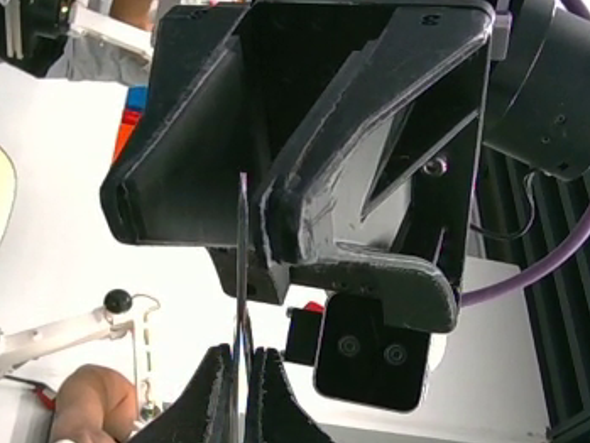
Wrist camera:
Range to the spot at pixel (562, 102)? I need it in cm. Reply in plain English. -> The estimated depth of the spot at pixel (562, 102) from the camera is 25 centimetres.
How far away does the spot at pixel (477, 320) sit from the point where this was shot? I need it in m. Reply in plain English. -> The distance from the camera to the spot at pixel (477, 320) is 2.70 metres.
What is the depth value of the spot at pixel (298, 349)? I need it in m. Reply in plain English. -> The distance between the lens and the spot at pixel (298, 349) is 0.27 metres.
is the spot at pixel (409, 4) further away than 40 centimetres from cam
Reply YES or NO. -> NO
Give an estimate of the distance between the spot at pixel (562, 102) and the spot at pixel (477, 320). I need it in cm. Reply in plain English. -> distance from the spot at pixel (562, 102) to the spot at pixel (477, 320) is roughly 257 centimetres
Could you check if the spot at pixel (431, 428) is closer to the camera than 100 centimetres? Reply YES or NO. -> NO
